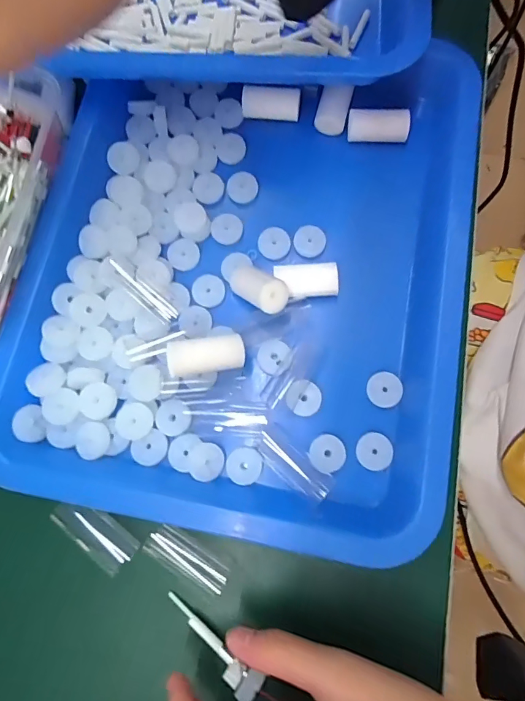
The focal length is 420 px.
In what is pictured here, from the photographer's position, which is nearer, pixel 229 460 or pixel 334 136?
pixel 229 460

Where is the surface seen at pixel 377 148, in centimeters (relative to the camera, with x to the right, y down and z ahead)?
(8.2, -14.4, 28.6)

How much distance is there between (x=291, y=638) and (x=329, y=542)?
47mm

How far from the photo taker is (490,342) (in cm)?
40.3

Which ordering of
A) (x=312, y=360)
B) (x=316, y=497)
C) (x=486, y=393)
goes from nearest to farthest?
(x=316, y=497), (x=312, y=360), (x=486, y=393)

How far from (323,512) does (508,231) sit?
3.877 feet

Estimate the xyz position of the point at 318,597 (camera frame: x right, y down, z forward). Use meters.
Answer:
(0.033, 0.142, 0.256)

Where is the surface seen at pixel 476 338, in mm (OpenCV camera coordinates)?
(218, -13, 419)

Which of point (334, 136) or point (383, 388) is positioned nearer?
point (383, 388)

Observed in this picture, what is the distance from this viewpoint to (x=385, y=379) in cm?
25.6

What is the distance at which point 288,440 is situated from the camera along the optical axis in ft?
0.837

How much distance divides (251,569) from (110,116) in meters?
0.314

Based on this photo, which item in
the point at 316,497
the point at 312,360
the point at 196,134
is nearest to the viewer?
the point at 316,497

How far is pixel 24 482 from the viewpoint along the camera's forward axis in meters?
0.238

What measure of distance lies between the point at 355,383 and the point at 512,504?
0.230 meters

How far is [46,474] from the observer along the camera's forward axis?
0.242 metres

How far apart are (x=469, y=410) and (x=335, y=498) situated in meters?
0.226

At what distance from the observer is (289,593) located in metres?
0.257

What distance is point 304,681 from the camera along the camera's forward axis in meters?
0.203

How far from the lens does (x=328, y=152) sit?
0.955ft

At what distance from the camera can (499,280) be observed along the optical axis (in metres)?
0.412

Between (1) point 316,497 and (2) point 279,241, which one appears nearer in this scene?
(1) point 316,497

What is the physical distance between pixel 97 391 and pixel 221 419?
7.6 centimetres
